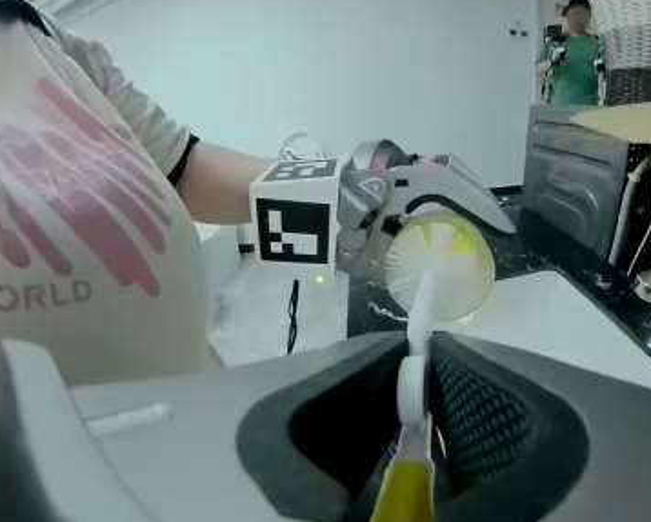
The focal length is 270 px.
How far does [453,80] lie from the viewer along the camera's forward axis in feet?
5.291

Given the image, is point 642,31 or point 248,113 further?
point 248,113

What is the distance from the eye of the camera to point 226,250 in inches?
88.58

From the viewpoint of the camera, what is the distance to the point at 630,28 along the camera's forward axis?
265 mm

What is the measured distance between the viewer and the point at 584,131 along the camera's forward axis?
48.1cm

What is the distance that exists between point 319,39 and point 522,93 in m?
1.707

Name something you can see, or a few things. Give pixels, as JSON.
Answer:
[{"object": "brush", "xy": [410, 446]}]

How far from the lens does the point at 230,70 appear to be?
1.895m

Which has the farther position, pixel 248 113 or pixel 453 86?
pixel 248 113

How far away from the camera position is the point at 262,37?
1.727m

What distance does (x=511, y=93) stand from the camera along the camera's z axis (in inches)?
60.82

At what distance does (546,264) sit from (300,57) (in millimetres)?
2131

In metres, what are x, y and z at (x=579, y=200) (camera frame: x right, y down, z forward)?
(0.751, -0.151, 0.575)

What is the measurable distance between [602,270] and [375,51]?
2.044 meters

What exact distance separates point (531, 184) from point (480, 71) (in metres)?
1.416

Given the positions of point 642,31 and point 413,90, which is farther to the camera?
point 413,90

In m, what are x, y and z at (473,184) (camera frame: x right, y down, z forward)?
(0.109, -0.055, 0.177)

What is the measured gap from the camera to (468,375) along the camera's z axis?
0.243ft
